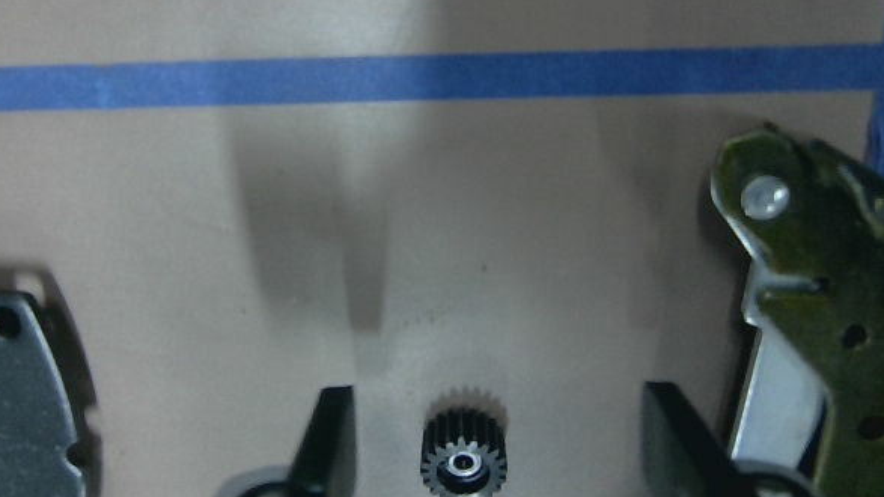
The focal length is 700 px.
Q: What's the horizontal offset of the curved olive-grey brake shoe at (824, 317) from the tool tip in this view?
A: 0.068 m to the right
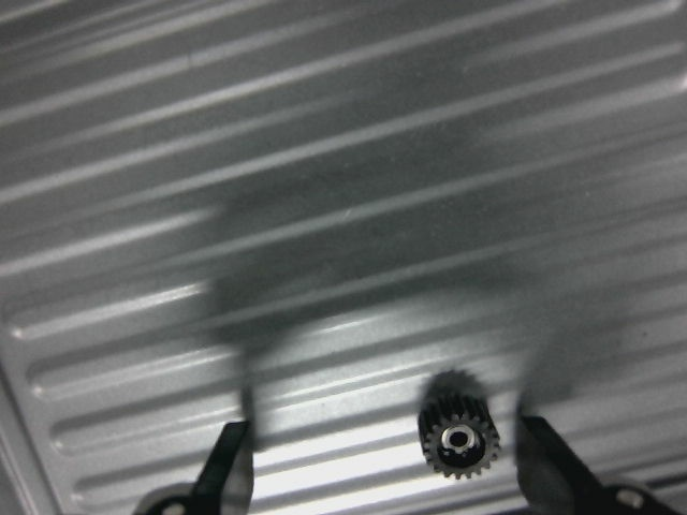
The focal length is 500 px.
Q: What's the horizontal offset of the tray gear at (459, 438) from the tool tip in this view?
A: 0.020 m to the right
